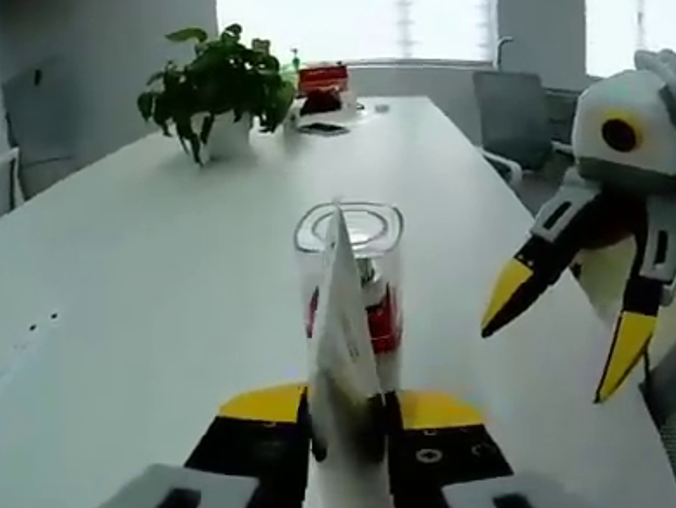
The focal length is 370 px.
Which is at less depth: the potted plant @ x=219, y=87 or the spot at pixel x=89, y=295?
The spot at pixel x=89, y=295.
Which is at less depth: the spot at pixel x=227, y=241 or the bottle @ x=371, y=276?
The bottle @ x=371, y=276.
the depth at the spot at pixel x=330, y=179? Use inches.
26.1 inches.
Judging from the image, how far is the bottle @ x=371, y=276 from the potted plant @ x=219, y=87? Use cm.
71.9 centimetres.
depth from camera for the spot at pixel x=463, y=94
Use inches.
80.5 inches.
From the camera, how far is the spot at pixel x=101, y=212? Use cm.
61.2 centimetres.
